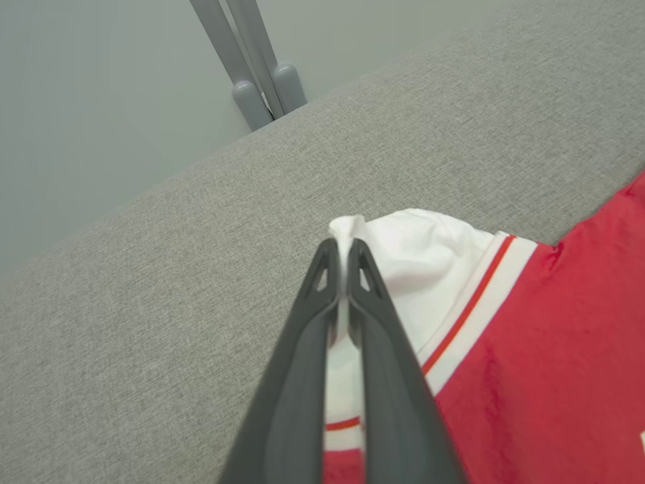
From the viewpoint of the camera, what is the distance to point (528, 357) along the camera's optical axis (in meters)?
0.141

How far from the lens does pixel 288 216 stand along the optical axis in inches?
8.45

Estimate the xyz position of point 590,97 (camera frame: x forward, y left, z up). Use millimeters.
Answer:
(213, -185, 100)

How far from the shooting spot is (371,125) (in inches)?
9.71

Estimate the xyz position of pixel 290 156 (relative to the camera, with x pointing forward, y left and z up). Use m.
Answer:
(0.250, 0.024, 0.066)

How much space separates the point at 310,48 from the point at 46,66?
35.8 cm

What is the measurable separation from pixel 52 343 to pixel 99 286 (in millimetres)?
42

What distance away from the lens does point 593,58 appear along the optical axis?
0.233 meters

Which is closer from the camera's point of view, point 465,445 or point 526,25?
point 465,445

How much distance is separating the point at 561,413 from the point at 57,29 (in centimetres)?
56.5

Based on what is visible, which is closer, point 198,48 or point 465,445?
point 465,445

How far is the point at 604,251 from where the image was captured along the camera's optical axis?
0.496ft

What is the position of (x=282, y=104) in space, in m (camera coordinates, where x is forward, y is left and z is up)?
(0.571, 0.070, 0.242)

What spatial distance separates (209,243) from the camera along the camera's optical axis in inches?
8.61

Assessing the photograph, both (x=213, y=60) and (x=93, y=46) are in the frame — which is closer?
(x=93, y=46)

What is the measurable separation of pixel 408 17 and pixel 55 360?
670 millimetres

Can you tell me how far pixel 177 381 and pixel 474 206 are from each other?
19.1cm

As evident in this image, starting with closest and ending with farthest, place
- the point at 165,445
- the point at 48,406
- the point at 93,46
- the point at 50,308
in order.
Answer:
1. the point at 165,445
2. the point at 48,406
3. the point at 50,308
4. the point at 93,46

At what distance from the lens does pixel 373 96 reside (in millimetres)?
269

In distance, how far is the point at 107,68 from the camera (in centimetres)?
42.0

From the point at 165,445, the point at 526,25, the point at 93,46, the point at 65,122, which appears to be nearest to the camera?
the point at 165,445

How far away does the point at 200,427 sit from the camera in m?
0.163

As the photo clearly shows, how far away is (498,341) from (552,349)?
22mm
